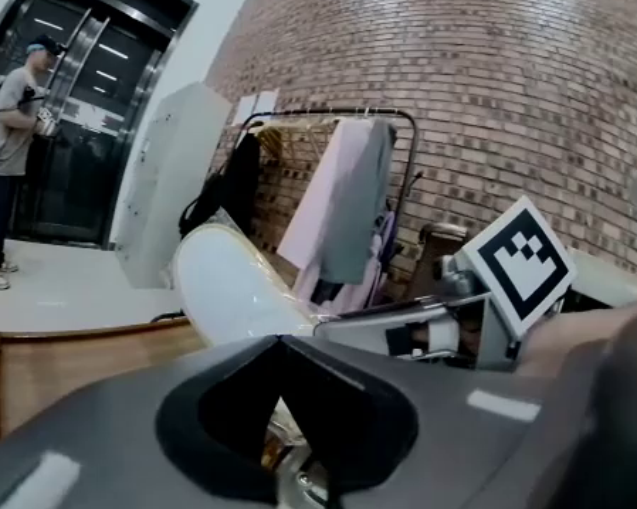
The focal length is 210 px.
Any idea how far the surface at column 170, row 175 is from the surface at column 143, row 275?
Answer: Just about 88.5 centimeters.
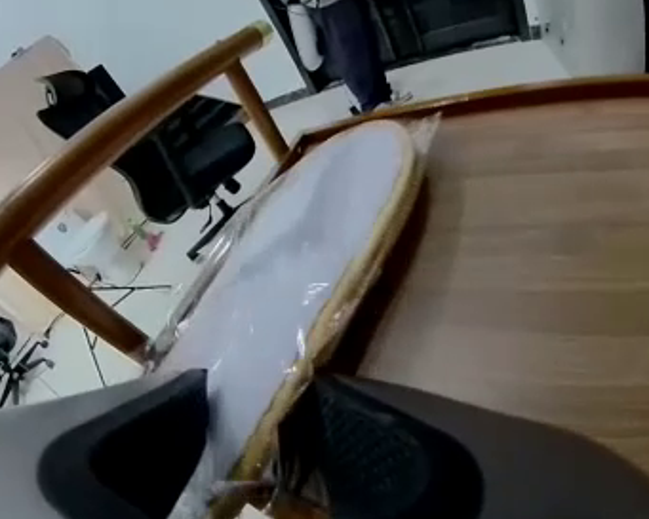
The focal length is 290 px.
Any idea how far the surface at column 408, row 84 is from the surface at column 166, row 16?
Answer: Just about 255.2 centimeters.
